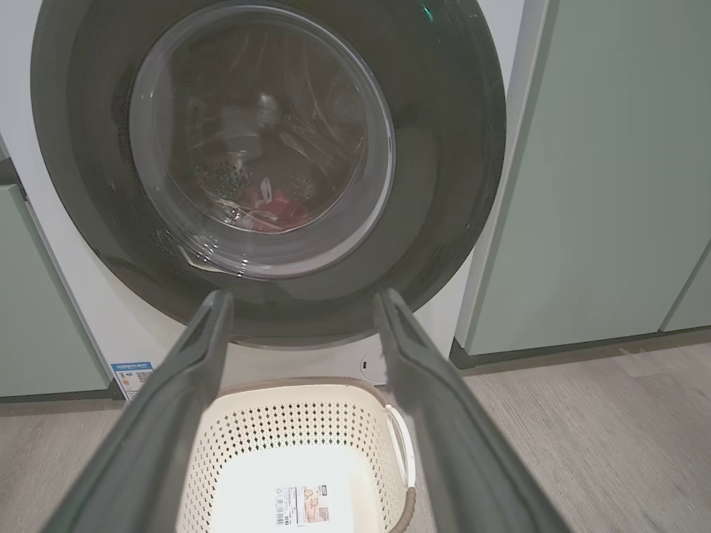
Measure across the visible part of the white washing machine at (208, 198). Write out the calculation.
Real span ≈ 54.1 cm
Edges: (28, 198), (493, 198)
Span in pixels = 493 - 28 = 465 px
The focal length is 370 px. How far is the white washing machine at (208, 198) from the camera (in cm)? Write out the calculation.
Distance = focal length × real span / span in pixels = 370 × 54.1 / 465 = 43.0 cm
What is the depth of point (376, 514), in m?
0.514
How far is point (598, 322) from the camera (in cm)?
66.7
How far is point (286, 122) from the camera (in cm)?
45.0
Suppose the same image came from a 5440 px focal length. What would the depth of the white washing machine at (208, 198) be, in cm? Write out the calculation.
Distance = focal length × real span / span in pixels = 5440 × 54.1 / 465 = 632.9 cm
